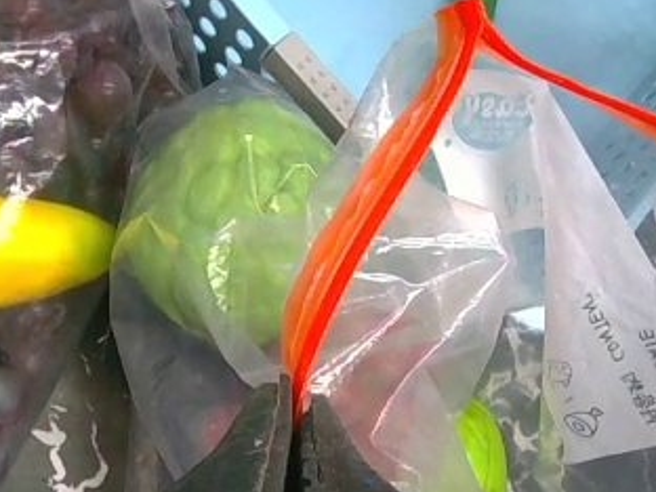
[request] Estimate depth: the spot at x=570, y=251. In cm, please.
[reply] 20.8 centimeters
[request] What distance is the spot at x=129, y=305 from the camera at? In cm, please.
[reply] 25.1 centimeters
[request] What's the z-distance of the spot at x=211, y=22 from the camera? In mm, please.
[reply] 310 millimeters
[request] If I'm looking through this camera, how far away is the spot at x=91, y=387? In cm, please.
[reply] 30.9 centimeters
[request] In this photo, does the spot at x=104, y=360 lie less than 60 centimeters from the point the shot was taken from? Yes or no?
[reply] Yes
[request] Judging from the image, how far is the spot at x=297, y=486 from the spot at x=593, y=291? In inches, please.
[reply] 4.7 inches
